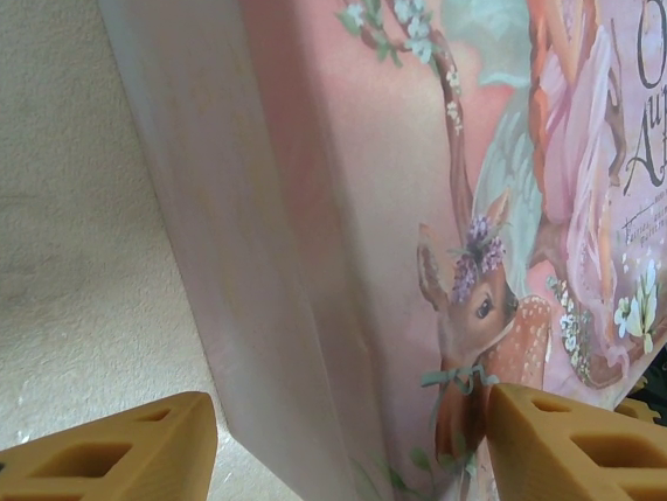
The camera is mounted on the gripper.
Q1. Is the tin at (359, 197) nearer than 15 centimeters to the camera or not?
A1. Yes.

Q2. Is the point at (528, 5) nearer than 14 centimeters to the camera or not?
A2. Yes.

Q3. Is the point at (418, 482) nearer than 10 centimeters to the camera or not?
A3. Yes.

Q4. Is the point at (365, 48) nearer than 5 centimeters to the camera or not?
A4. No.

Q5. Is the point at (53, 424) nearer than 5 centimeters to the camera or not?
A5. No.

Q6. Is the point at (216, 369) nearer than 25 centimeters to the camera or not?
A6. Yes.

